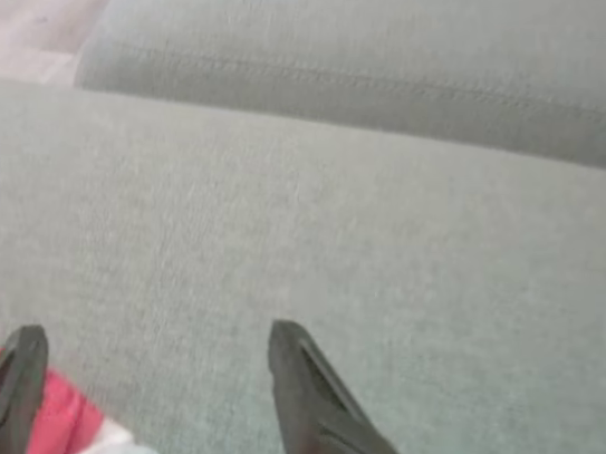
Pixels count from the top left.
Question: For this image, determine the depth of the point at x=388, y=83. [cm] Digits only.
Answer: 42.7

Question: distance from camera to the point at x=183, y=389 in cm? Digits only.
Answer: 15.0

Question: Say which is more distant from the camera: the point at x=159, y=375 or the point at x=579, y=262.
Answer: point at x=579, y=262

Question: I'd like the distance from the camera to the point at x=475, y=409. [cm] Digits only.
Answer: 16.7

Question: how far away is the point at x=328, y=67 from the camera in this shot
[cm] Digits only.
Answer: 42.7

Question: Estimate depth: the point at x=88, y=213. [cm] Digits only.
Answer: 20.1

